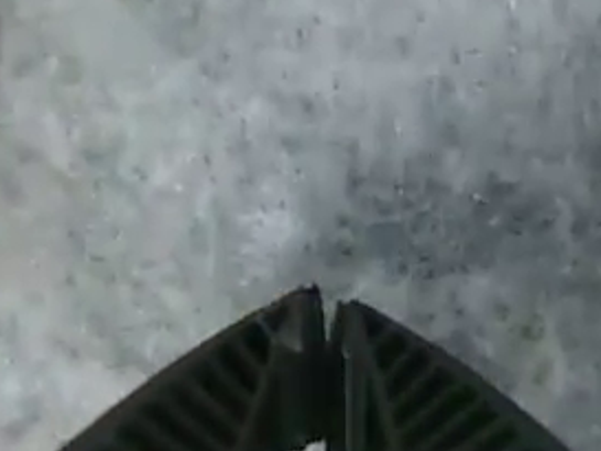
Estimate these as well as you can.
what depth is the point at (566, 139) at
Reply in plain English.
Answer:
The point at (566, 139) has a depth from the camera of 5.0 inches.
what depth is the point at (335, 304) at
Reply in plain English.
Answer:
The point at (335, 304) has a depth from the camera of 5.2 inches.
what depth is the point at (258, 214) at
Reply in plain English.
Answer:
The point at (258, 214) has a depth from the camera of 5.2 inches.
what depth is the point at (472, 58) at
Reply in plain English.
Answer:
The point at (472, 58) has a depth from the camera of 5.0 inches.
what depth is the point at (593, 179) at
Reply in plain English.
Answer:
The point at (593, 179) has a depth from the camera of 5.0 inches.
